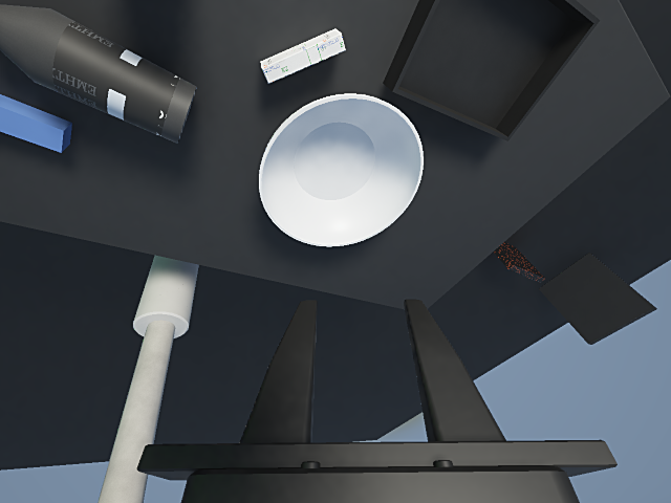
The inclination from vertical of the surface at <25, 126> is 90°.
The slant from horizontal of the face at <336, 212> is 38°.
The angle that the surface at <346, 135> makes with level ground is 0°.
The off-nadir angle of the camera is 45°.
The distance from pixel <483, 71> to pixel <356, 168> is 19 centimeters.
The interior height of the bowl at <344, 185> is 5 centimeters.
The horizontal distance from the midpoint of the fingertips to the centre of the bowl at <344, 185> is 11 centimeters.
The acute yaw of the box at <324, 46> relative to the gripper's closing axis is 17°.
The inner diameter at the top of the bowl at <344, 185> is 20 centimeters.
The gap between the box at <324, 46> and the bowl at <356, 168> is 3 centimeters.
